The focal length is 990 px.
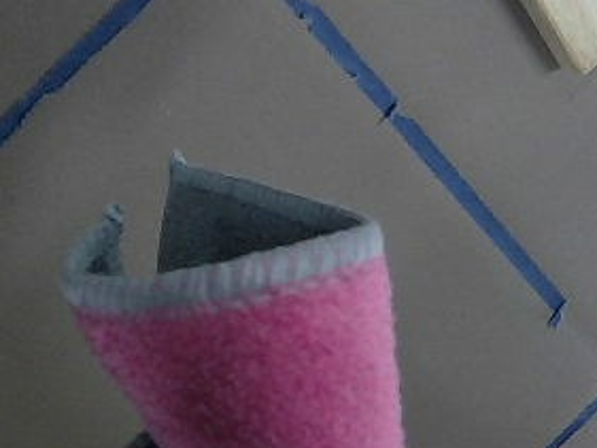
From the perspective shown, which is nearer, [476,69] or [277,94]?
[277,94]

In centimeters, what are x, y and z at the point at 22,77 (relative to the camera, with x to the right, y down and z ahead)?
(-10.8, -5.8, 38.5)

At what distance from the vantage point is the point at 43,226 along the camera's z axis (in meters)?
0.416

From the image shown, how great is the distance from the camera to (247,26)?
0.414m

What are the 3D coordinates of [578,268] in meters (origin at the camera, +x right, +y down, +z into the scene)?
(0.158, 0.025, 0.560)

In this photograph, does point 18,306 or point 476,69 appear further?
point 476,69

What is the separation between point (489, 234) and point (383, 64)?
12.2 cm

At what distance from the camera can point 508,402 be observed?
0.583 metres

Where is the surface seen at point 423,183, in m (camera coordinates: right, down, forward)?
(0.062, -0.020, 0.489)

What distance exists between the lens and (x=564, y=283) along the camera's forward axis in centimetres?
56.0

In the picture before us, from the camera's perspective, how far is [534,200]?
0.524m

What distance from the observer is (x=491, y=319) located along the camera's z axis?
21.60 inches

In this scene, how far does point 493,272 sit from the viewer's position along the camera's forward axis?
21.01 inches

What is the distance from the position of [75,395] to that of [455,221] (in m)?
0.206

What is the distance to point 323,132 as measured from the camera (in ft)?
1.483

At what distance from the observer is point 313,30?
42.8 centimetres

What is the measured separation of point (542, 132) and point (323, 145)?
12.5 cm

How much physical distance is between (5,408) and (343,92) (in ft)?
0.683

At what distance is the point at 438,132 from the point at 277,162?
3.35 inches
